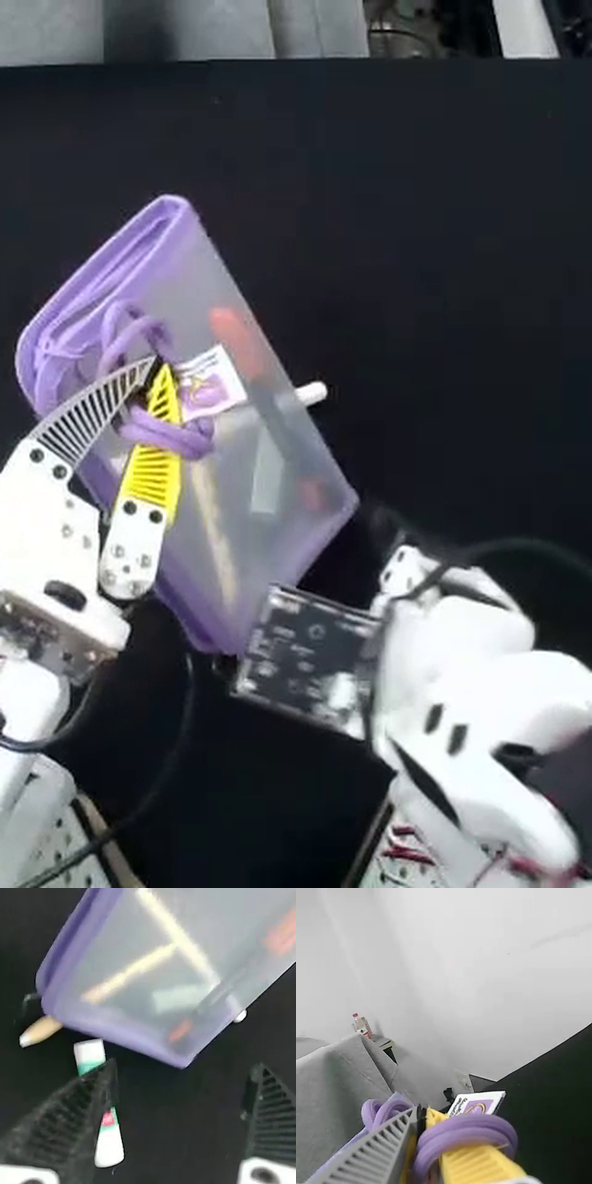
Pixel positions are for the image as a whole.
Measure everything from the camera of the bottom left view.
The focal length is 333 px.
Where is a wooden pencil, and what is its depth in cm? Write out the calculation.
Position in the image: (41, 1031)
Edge pixels: (33, 1023), (44, 1040)
Apparent span = sqrt((44 - 33)^2 + (1040 - 1023)^2) = 20 px
Actual span ≈ 1.3 cm
Distance from the camera = focal length * actual span / apparent span = 333 * 1.3 / 20 = 21.6 cm
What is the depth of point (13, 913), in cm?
23.3
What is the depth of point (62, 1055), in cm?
23.2
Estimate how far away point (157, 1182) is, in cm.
25.1
